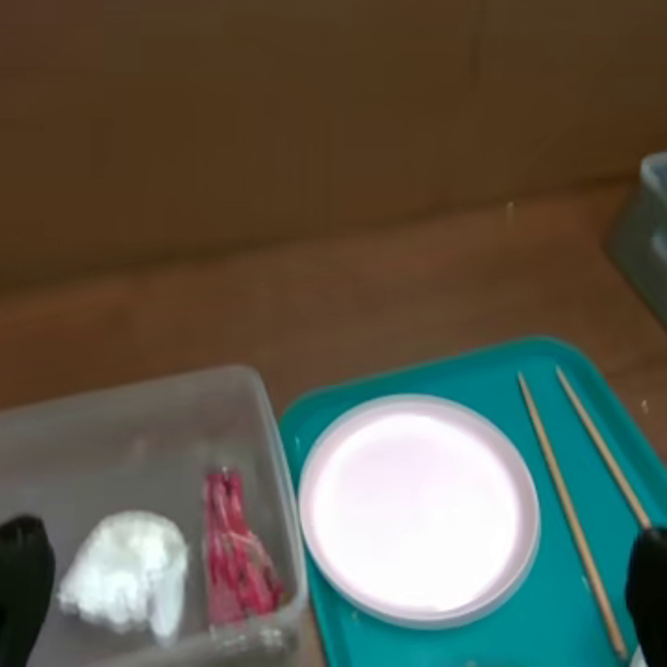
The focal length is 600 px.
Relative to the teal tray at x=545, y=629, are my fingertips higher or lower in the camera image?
higher
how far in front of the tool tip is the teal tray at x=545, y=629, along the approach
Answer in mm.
around 222 millimetres
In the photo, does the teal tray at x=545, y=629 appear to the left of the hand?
no
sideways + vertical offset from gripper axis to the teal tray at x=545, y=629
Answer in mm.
right: 146 millimetres, down: 305 millimetres
